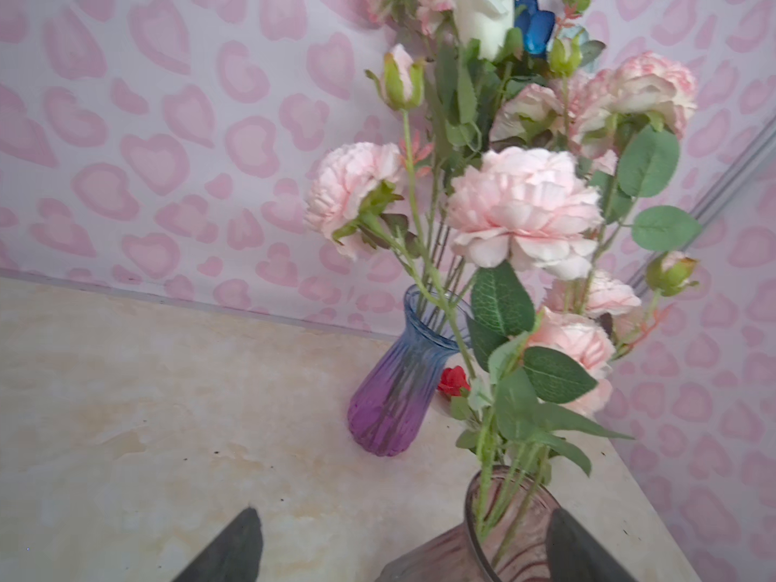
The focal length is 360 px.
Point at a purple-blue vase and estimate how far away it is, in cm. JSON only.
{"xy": [390, 400], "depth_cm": 47.2}
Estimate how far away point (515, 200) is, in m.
0.161
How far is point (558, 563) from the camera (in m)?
0.087
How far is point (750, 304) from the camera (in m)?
0.638
